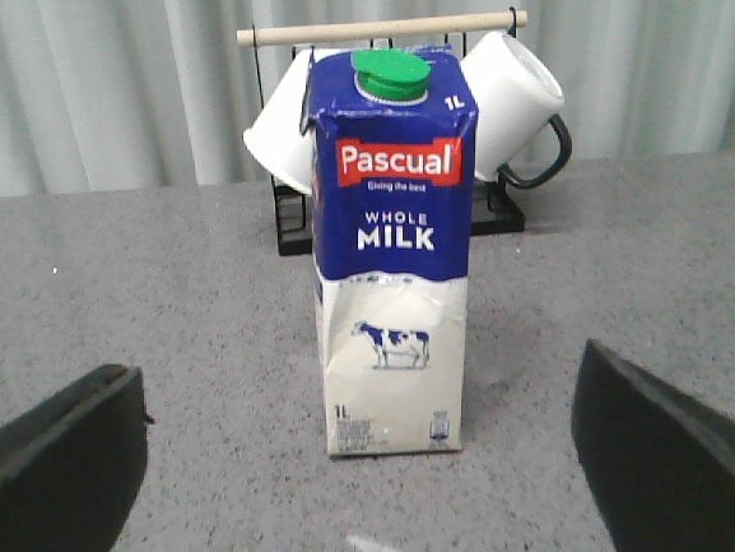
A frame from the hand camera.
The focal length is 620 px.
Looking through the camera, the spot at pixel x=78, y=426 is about 0.08 m away.
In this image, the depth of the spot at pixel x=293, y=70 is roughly 0.47 m.
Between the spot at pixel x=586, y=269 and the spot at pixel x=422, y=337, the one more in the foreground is the spot at pixel x=422, y=337.
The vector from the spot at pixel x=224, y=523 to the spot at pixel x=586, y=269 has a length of 0.34 m.
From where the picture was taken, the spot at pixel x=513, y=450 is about 0.35 m away.
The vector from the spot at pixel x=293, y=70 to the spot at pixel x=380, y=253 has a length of 0.24 m.
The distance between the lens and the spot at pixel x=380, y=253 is 0.29 m.
